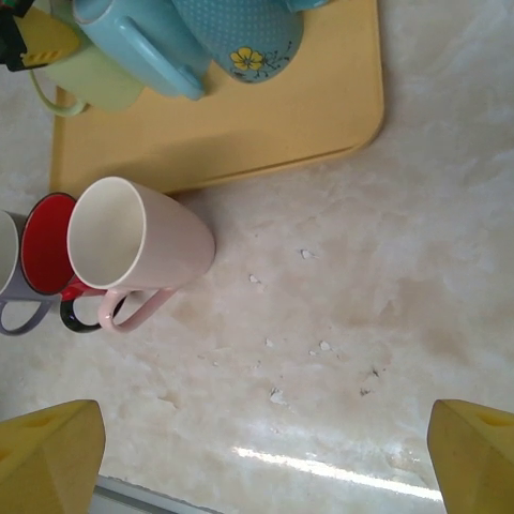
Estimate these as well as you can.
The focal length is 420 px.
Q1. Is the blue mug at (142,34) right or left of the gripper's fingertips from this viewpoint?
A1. left

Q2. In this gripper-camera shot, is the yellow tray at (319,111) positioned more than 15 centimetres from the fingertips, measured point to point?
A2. yes

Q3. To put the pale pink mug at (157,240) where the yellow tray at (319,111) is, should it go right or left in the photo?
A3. right

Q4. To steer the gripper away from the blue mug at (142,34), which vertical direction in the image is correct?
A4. down

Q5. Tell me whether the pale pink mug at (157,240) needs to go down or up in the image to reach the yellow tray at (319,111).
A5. up

